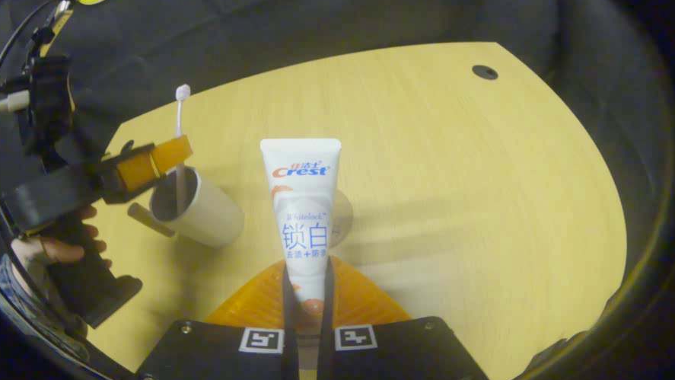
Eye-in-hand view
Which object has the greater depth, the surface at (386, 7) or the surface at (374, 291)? the surface at (386, 7)
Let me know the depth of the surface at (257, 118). approx. 406 mm
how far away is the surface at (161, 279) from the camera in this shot approx. 266 mm
